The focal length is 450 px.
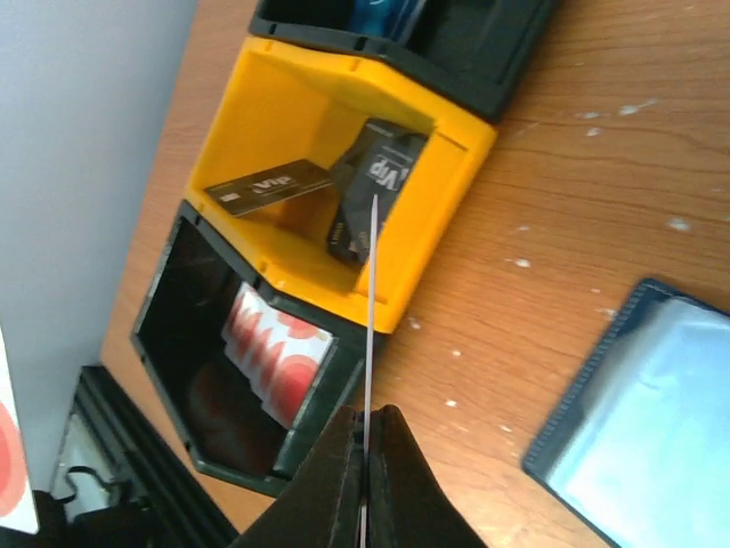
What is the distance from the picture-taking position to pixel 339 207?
311 millimetres

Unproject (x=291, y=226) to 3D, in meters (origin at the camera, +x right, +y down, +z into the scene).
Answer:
(-0.053, -0.033, 0.326)

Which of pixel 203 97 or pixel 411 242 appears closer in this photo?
pixel 411 242

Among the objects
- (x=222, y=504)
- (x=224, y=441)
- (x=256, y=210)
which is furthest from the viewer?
(x=222, y=504)

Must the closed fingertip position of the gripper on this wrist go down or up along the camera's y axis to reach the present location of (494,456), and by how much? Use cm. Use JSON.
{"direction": "down", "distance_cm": 5.9}

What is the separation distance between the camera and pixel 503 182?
0.795 feet

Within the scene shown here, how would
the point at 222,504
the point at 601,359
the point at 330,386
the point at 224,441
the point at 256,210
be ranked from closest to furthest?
the point at 601,359
the point at 330,386
the point at 224,441
the point at 256,210
the point at 222,504

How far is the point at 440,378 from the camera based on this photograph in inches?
9.82

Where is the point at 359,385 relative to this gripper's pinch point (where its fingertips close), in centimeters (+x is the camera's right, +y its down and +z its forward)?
(-0.4, 3.2, 15.8)

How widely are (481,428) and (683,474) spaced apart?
0.088 metres

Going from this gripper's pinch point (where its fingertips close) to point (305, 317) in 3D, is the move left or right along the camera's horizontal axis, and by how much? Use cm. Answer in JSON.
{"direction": "left", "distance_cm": 3.3}

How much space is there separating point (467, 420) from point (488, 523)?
49 mm

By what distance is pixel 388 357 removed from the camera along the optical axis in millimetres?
276

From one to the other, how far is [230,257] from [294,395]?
0.105m

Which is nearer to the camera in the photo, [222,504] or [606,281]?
[606,281]

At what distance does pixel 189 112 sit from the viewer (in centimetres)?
52.2

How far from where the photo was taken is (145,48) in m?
0.592

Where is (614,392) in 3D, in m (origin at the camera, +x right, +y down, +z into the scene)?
(0.101, 0.049, 0.179)

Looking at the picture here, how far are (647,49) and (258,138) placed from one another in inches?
9.45

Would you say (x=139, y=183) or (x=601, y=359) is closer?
(x=601, y=359)

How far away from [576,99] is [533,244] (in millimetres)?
76

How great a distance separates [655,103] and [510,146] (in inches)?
2.68

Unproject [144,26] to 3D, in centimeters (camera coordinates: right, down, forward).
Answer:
(-29.2, -32.5, 58.6)

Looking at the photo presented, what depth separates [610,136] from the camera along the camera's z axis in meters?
0.209

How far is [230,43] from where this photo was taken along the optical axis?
481 millimetres

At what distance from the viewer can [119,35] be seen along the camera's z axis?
57.0 centimetres

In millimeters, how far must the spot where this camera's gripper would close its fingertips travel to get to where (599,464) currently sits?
133
